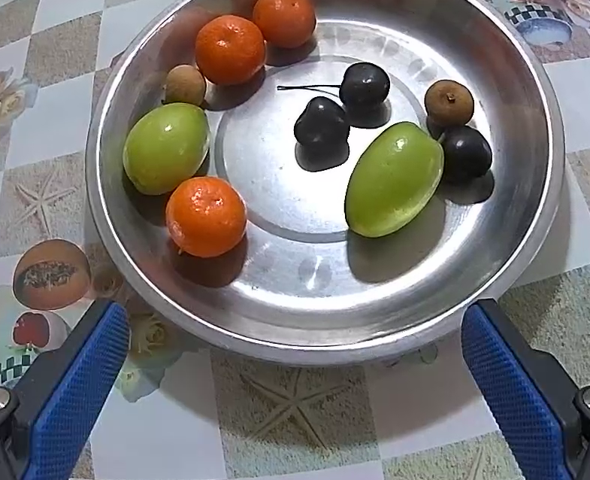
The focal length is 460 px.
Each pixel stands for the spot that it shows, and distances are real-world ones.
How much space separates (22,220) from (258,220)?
14.2 cm

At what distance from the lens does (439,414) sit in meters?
0.181

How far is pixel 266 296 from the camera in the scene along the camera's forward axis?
0.677ft

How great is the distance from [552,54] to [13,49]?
386mm

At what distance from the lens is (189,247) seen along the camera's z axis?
0.197m

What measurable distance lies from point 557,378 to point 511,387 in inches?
0.40

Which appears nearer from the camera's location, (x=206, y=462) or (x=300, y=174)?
(x=206, y=462)

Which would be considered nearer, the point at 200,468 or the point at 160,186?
the point at 200,468

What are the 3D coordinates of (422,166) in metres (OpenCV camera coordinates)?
(0.053, -0.030, 0.185)

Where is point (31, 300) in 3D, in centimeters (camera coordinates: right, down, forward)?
(-14.1, 3.7, 21.9)

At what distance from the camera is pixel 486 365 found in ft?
0.320

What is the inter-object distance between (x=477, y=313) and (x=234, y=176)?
0.154 m

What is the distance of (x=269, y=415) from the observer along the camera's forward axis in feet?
0.622

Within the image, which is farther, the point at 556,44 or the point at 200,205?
the point at 556,44

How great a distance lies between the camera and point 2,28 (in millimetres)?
299

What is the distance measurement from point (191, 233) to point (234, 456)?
0.325 feet

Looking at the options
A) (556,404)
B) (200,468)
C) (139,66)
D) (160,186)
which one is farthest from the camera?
(139,66)

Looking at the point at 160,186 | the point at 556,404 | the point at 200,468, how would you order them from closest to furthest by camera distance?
the point at 556,404 < the point at 200,468 < the point at 160,186

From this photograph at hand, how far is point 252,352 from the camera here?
0.168m

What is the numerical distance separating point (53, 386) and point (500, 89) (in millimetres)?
232

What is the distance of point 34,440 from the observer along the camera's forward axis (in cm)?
6.7

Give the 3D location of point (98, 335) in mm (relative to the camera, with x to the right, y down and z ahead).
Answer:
(-45, 23, 98)

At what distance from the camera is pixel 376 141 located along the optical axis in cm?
19.4
